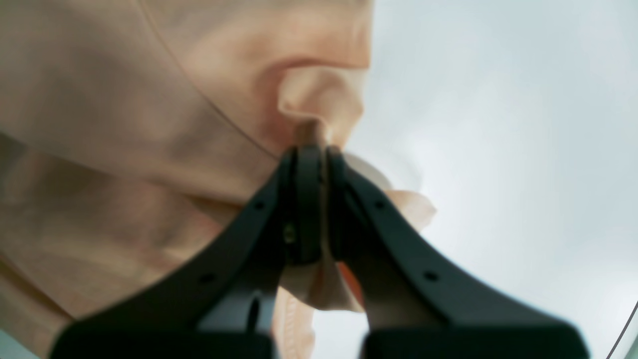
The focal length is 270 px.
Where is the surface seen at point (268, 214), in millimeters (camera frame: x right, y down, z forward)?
(-15, 10, 81)

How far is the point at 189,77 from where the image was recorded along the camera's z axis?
13.5 centimetres

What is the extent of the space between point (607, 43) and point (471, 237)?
0.194m

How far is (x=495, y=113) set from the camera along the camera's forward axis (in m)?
0.210

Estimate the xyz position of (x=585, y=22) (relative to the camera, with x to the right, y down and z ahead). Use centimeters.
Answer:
(20.9, -12.4, 21.0)

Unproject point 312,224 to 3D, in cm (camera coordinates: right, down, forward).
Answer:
(-0.2, 1.5, 9.4)

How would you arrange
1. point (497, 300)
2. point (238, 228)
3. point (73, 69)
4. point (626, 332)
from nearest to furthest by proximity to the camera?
point (497, 300), point (238, 228), point (73, 69), point (626, 332)

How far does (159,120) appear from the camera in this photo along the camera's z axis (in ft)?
0.438

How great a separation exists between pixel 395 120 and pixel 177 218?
15.1 centimetres

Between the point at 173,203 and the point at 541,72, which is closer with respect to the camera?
the point at 173,203

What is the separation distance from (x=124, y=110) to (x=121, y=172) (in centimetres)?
3.0

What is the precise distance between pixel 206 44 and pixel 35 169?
10.1cm

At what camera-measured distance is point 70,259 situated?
5.40 inches

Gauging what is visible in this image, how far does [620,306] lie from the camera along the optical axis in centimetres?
32.6

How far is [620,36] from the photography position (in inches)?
8.72

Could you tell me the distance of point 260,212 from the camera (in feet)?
0.267

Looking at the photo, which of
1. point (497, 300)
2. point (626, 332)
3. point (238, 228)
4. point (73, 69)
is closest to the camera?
point (497, 300)

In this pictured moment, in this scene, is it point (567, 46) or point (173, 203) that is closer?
point (173, 203)

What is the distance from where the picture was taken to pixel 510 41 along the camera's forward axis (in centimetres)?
19.8

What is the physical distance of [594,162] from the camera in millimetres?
250

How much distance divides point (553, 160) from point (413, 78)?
0.156 m

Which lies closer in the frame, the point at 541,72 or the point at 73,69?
the point at 73,69

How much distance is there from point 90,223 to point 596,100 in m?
0.379
